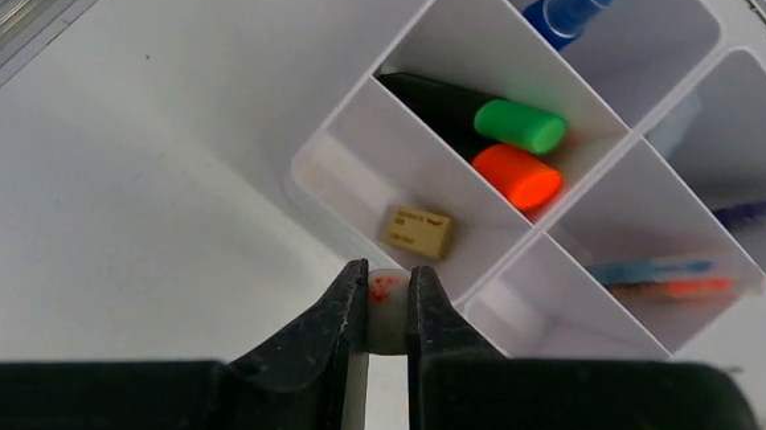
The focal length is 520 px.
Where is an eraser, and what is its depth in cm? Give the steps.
Pixel: (417, 232)
Edge pixels: (386, 224), (450, 240)
Apparent size = √((450 - 386)² + (240 - 224)²) = 66 px
Physical size ≈ 3.6 cm
Distance from the camera = focal length · physical size / apparent size = 520 · 3.6 / 66 = 28.4 cm
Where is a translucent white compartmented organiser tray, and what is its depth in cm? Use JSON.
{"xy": [664, 44], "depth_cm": 21.7}
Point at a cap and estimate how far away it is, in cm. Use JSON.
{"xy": [570, 7], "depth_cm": 19.2}
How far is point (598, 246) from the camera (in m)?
0.300
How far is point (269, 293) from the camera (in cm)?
27.2
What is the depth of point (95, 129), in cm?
24.9
